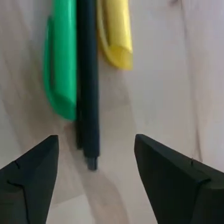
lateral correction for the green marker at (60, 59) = left
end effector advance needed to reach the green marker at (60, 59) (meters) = 0.006
